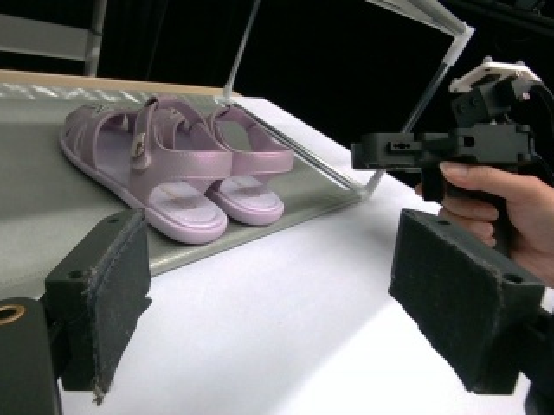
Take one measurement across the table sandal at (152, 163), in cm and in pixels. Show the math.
Physical span ≈ 8.2 cm
Edge pixels: (124, 201), (191, 115)
Apparent span = √((191 - 124)² + (201 - 115)²) = 109 px
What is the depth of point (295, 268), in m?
0.28
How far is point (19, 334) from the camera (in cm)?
6.1
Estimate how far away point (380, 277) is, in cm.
31.2
